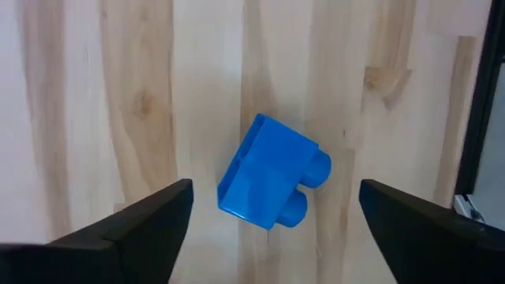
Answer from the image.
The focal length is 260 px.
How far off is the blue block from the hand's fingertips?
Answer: 43 millimetres.
